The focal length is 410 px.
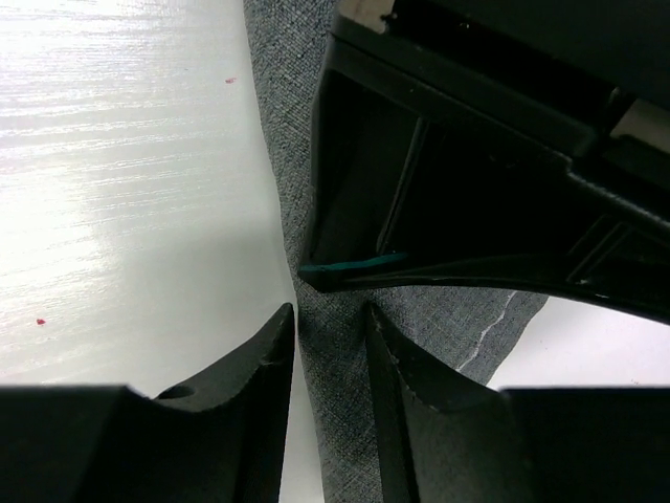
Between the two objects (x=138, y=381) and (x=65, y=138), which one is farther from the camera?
(x=138, y=381)

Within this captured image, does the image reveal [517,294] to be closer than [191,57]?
No

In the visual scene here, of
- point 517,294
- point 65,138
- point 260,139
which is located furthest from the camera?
point 517,294

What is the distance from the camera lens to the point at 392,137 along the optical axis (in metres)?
0.086

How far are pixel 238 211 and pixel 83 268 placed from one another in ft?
0.170

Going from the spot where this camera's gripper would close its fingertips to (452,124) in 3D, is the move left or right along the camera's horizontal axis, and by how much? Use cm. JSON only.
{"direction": "right", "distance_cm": 2.1}

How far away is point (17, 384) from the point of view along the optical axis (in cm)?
12.8

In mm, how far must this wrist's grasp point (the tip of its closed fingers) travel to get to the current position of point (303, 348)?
22

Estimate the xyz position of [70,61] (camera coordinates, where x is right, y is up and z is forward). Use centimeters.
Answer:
(-7.4, 5.4, 11.4)

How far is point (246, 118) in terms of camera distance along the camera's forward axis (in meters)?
0.137

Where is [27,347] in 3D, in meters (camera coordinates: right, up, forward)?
(-0.096, -0.030, 0.127)

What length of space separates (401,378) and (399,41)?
0.060 meters

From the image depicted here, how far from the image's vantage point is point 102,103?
0.119 meters

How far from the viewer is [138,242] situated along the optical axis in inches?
5.23

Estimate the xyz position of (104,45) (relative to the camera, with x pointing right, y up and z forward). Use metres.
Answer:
(-0.066, 0.059, 0.116)

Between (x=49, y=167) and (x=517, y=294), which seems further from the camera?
(x=517, y=294)

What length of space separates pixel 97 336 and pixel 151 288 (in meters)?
0.023

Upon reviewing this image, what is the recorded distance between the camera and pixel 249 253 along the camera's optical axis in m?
0.149

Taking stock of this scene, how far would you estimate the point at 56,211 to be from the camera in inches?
4.77

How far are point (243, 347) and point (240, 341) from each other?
0.186 ft

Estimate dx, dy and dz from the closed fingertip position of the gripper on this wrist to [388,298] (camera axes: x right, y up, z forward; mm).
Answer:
(24, 3, 11)

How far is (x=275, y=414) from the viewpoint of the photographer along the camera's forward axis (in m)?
0.096

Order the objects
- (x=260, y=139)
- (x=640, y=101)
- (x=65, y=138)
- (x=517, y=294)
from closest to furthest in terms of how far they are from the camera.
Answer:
(x=640, y=101)
(x=65, y=138)
(x=260, y=139)
(x=517, y=294)

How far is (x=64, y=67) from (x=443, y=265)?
0.383 feet

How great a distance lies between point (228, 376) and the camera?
83 millimetres

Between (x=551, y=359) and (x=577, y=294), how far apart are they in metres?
0.194

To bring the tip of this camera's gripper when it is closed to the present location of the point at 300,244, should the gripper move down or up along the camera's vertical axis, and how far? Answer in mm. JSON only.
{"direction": "up", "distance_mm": 23}
